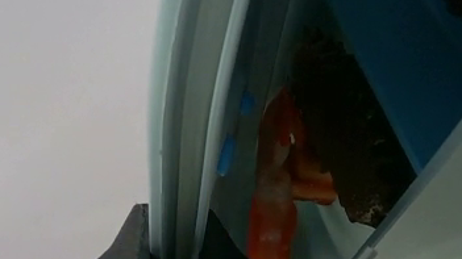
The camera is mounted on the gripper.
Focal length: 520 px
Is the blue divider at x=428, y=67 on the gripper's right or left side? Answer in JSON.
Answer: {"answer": "right"}
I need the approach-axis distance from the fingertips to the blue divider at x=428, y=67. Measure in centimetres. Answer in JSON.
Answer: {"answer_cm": 1.4}
